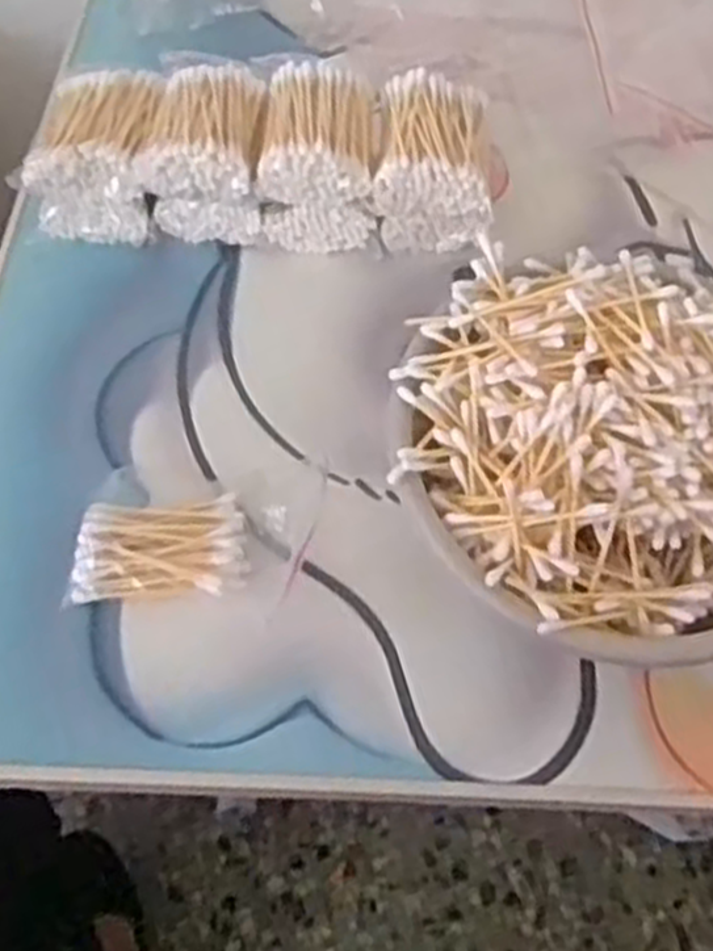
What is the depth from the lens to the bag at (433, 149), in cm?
56.9
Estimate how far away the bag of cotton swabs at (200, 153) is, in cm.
57.7
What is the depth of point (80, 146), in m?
0.552
